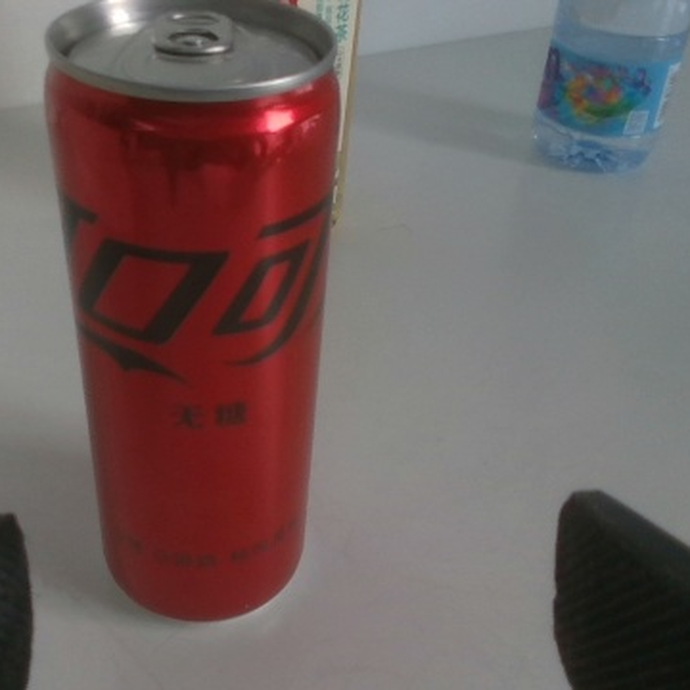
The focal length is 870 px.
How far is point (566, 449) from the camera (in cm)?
29.4
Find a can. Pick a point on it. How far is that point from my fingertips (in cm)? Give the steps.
Where the fingertips would meet: at (304, 557), depth ~ 11.9 cm
Can: at (196, 307), depth ~ 15.9 cm
Ahead = object depth - fingertip depth = 15.9 - 11.9 = 4.0 cm
Right of the fingertips ~ -1.9 cm
Down from the fingertips ~ -3.6 cm
Distance = sqrt(ahead**2 + right**2 + down**2) = sqrt(4.0**2 + (-1.9)**2 + (-3.6)**2) = 5.7 cm
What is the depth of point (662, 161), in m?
0.500
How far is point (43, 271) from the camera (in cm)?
37.8
